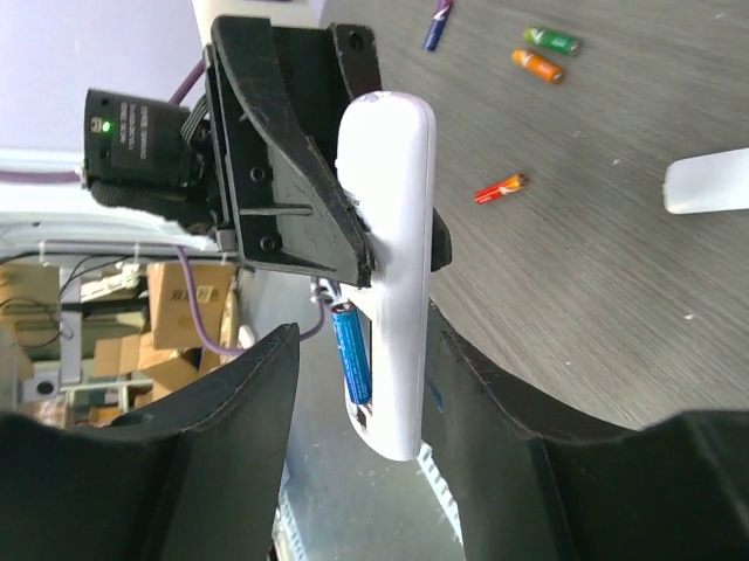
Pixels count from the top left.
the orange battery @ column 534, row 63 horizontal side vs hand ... Right
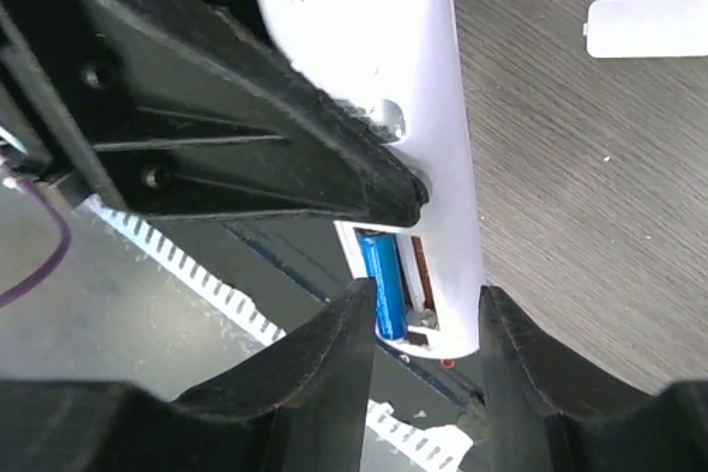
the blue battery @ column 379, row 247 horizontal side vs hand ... Left
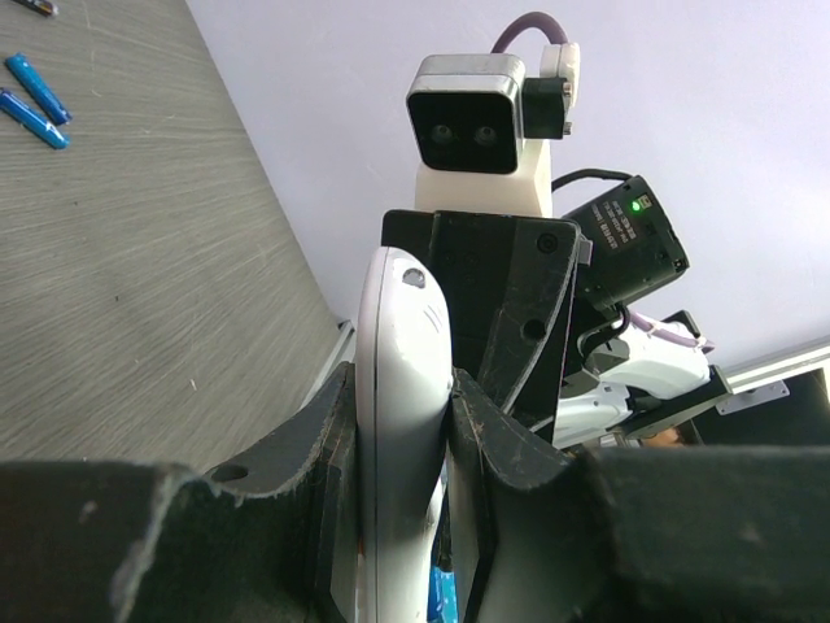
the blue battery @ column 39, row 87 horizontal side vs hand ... Left
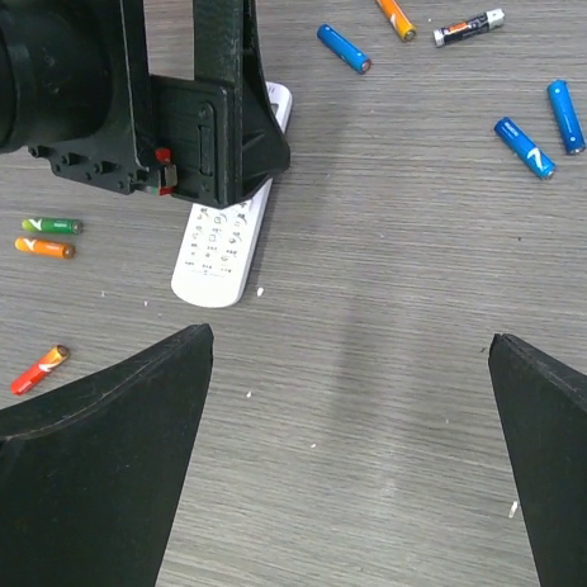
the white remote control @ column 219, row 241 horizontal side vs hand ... Left
